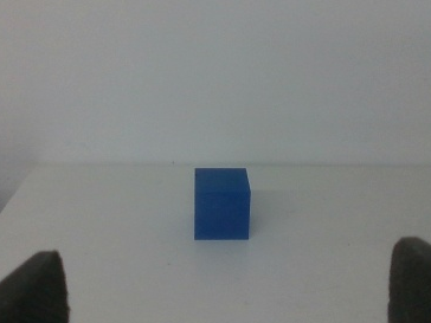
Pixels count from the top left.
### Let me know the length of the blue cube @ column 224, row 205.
6.9 centimeters

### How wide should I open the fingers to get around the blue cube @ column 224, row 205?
4.9 centimeters

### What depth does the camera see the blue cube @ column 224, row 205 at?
47.9 centimeters

